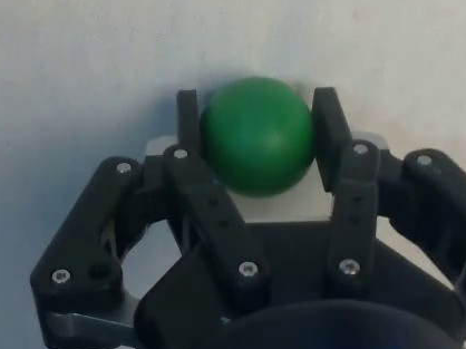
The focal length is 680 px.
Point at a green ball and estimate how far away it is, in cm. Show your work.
Position in the image: (256, 125)
Endpoints: (257, 77), (257, 195)
Span in pixels = 195 - 77 = 118 px
Actual span ≈ 4.5 cm
Depth = focal length · actual span / span in pixels = 680 · 4.5 / 118 = 25.9 cm
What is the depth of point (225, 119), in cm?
25.2
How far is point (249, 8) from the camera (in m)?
0.252
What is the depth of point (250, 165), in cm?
25.1
